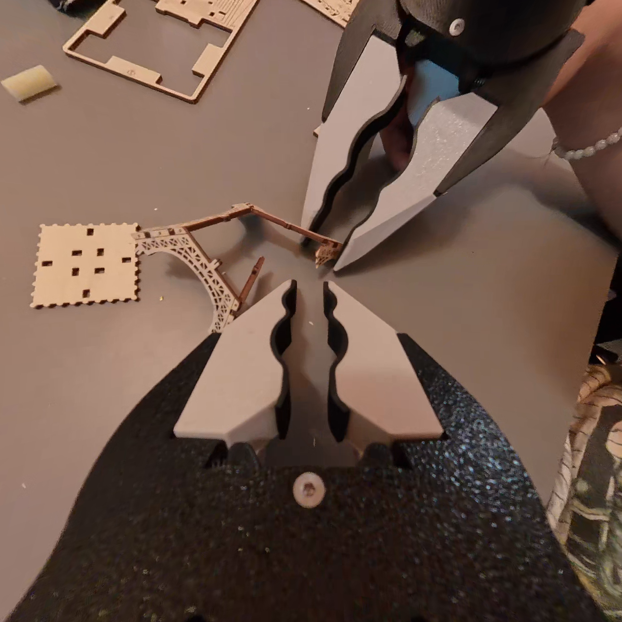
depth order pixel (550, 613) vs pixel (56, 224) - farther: pixel (56, 224)
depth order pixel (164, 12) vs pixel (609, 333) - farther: pixel (609, 333)
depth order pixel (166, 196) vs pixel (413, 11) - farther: pixel (166, 196)
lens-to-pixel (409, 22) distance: 11.7 cm
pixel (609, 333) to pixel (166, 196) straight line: 49.8 cm
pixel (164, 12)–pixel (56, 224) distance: 19.5 cm
